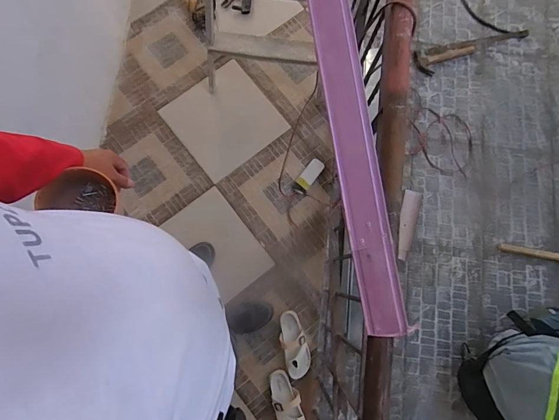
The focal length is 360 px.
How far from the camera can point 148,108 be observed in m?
1.58

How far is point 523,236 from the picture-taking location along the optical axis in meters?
1.48

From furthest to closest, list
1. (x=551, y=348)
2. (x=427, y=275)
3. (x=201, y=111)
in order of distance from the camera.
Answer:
(x=201, y=111) > (x=427, y=275) > (x=551, y=348)

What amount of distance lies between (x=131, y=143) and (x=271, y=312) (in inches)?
36.94

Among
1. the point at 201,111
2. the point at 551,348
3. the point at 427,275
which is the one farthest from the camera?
the point at 201,111

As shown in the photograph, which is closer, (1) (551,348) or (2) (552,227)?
(1) (551,348)

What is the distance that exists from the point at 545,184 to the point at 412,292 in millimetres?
777

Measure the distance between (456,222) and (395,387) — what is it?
711mm

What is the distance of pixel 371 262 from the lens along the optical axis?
25.63 inches

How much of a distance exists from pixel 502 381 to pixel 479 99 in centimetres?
115.7

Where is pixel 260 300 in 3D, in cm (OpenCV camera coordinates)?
(-7.6, 36.9, 145.4)

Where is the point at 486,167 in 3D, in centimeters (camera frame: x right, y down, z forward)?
(90.4, -18.4, 155.3)

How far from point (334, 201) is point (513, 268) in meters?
0.79

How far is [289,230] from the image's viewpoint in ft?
4.86

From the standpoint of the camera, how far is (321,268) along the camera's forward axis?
1405mm

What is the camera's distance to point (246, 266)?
1.54 m

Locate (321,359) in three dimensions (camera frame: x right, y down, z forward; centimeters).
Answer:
(15.6, 56.0, 133.4)

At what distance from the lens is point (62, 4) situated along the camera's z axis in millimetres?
1114

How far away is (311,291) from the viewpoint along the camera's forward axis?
1.41 m

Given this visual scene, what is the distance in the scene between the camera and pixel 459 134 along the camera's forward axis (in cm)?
156.4

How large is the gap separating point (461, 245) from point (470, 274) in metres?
0.12

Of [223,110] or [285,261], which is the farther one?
[223,110]

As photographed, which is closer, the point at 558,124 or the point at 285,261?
the point at 285,261
